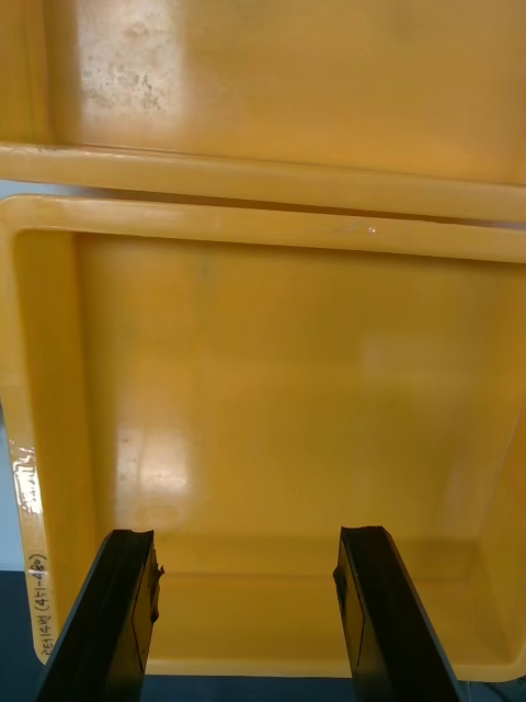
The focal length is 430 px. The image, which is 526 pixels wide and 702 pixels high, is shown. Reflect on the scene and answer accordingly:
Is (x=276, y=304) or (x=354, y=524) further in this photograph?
(x=354, y=524)

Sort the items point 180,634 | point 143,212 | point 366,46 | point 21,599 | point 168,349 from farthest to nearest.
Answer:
point 21,599
point 180,634
point 168,349
point 366,46
point 143,212

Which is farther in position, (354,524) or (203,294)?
(354,524)

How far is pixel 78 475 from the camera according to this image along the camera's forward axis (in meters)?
0.283

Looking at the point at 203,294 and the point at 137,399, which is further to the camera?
the point at 137,399

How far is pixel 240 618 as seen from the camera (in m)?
0.322

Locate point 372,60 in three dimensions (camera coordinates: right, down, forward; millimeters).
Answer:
(63, -148, 226)

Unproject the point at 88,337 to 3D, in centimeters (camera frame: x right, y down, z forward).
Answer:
(-10.4, -0.2, 27.2)

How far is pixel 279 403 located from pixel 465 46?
0.229 meters

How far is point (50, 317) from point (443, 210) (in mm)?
204

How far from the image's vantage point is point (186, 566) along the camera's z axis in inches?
13.44

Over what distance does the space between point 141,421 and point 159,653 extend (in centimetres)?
16.4

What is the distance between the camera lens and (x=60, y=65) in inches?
8.78

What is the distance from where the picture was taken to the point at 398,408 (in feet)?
0.977

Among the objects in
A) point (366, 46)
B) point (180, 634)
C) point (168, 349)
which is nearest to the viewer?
point (366, 46)

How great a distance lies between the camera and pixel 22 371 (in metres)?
0.214

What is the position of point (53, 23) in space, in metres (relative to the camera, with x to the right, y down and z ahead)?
(-0.102, -0.161, 0.217)

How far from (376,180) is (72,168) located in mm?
131

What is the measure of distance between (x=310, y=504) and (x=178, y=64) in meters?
0.298

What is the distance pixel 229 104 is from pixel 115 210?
9.5 cm

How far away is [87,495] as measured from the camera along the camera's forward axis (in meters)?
0.301

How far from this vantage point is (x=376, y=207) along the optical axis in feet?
0.625

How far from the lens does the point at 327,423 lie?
0.300 meters
